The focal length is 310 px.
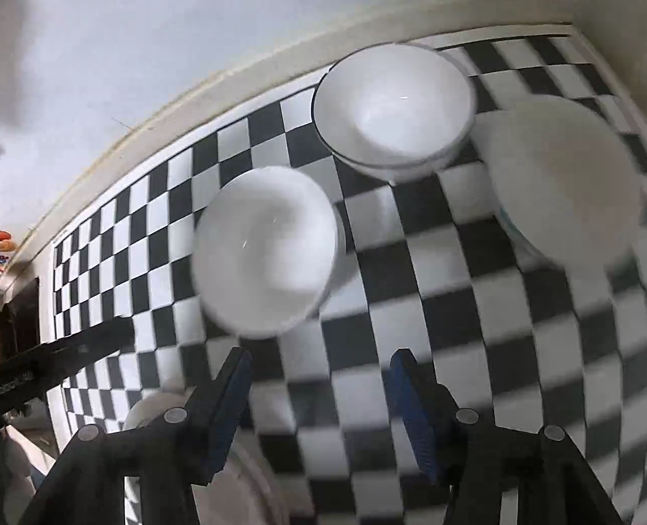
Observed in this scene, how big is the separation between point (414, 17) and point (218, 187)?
24.6cm

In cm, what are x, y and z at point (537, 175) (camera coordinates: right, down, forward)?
(12.0, -5.0, 14.1)

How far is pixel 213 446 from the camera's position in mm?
69

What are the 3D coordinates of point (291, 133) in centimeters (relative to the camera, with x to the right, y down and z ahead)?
(-2.9, -11.7, 26.8)

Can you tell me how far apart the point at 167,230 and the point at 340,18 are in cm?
26.9

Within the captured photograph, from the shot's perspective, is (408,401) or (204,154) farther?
(204,154)

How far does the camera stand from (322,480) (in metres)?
0.206

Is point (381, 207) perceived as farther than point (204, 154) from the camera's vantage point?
No

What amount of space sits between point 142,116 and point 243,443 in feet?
1.113

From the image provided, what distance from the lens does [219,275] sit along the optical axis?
23.2cm

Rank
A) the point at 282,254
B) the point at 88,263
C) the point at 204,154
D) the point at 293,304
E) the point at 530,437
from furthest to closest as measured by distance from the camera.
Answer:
the point at 88,263
the point at 204,154
the point at 282,254
the point at 293,304
the point at 530,437

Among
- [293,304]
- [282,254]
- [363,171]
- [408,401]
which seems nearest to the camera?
[408,401]

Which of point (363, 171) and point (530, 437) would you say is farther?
point (363, 171)

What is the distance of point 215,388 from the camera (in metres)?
0.085

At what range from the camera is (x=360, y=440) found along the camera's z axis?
0.203 metres

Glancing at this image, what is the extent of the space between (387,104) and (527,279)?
179mm

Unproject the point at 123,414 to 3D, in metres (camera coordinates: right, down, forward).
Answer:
(-0.246, 0.185, 0.294)

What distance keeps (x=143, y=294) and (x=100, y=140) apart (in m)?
0.188

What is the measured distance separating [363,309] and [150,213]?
266mm

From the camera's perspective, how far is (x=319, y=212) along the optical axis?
23.6cm

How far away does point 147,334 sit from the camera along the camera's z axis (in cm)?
29.3

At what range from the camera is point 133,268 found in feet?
1.039

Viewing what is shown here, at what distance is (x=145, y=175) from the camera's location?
0.337 m
